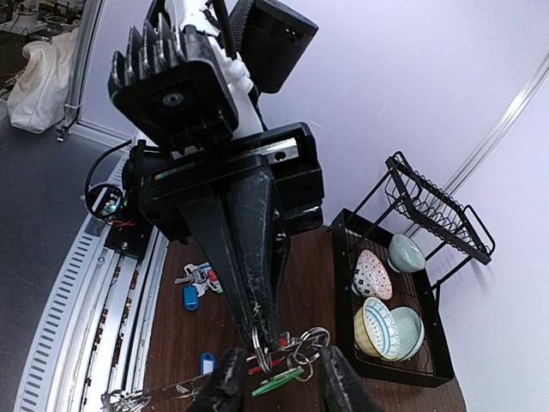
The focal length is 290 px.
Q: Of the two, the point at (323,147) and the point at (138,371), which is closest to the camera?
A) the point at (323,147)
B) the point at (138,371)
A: B
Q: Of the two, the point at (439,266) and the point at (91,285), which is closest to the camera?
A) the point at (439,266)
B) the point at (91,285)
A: B
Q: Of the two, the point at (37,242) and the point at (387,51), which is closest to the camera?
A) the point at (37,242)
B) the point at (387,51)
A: A
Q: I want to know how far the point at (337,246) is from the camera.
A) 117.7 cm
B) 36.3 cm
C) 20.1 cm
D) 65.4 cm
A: D
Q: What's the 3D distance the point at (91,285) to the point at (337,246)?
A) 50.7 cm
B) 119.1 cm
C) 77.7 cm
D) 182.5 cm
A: A
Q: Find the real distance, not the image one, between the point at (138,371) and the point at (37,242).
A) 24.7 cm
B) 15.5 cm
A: A
